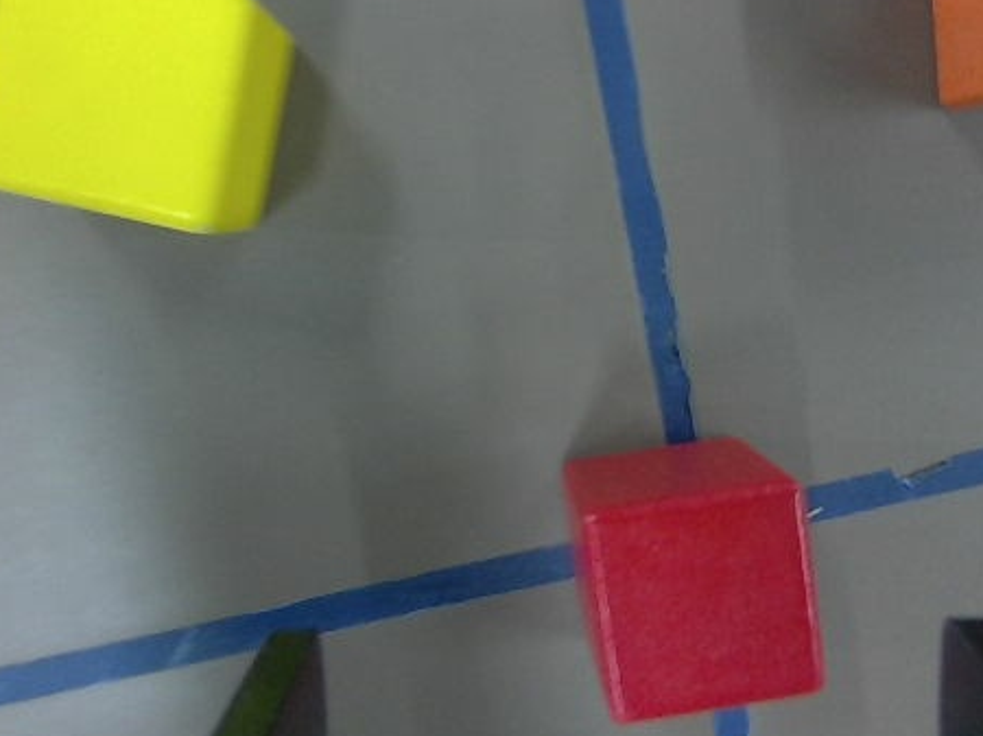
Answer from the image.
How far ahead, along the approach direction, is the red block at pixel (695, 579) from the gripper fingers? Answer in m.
I'd say 0.067 metres.
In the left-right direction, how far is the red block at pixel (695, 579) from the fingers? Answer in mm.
It's 22 millimetres to the right.
